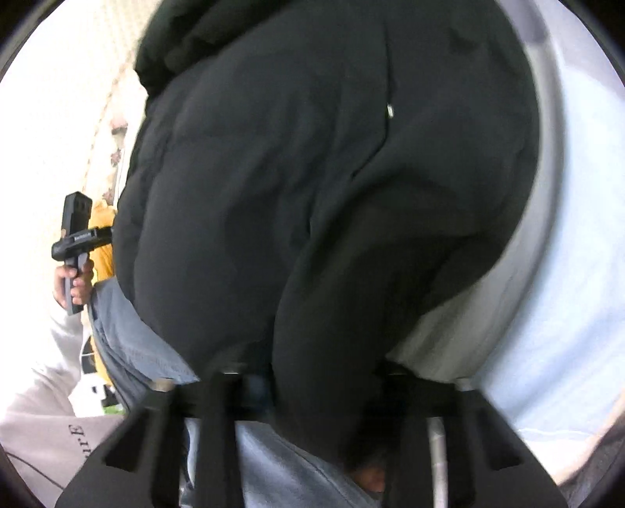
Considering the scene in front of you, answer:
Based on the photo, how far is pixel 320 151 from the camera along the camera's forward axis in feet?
0.36

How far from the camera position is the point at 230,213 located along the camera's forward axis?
121 millimetres

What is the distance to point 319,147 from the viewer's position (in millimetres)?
108

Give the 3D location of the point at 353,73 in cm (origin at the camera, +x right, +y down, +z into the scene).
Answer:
(2.5, -10.5, 10.4)

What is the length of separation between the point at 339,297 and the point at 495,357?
97 millimetres

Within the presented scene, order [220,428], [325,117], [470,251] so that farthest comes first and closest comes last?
[325,117] > [470,251] > [220,428]

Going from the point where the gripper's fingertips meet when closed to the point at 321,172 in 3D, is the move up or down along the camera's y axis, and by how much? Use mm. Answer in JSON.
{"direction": "up", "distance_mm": 78}

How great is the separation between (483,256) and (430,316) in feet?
0.14

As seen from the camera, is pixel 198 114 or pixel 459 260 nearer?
pixel 459 260

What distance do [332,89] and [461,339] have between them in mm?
151

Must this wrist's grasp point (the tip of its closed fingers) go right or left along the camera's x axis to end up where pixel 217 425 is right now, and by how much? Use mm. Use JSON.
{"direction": "left", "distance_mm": 27}

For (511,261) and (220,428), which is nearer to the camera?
(220,428)

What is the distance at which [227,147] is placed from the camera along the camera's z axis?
5.01 inches

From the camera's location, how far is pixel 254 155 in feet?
0.38

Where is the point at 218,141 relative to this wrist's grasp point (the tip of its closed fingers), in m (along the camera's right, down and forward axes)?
(-0.060, -0.112, 0.003)

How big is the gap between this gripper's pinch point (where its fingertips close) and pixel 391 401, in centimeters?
6.8

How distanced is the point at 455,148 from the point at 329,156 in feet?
0.19

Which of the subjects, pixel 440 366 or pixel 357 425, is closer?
pixel 357 425

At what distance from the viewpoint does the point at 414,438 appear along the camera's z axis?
0.152ft

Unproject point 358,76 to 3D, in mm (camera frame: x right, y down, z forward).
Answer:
(27, -102, 103)

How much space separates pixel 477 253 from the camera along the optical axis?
0.08 m

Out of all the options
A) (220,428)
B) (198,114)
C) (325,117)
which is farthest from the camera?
(198,114)

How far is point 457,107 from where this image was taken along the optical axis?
0.08 metres

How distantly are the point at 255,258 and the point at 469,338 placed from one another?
0.12 meters

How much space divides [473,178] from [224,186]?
12.4 centimetres

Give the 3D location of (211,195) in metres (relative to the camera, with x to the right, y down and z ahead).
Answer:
(-0.057, -0.037, 0.128)

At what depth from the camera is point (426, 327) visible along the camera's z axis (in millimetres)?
113
